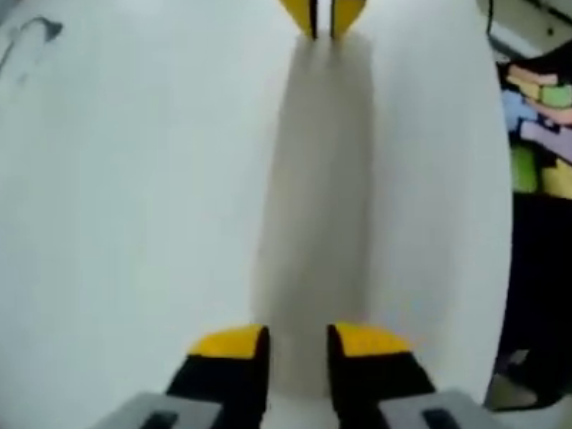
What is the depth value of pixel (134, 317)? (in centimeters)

16.9

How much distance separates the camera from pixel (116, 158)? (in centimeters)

20.6

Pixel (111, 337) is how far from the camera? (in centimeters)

16.6

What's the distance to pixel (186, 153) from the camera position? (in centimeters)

20.0

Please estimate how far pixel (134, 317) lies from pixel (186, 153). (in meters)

0.118

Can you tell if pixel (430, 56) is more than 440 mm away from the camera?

No.

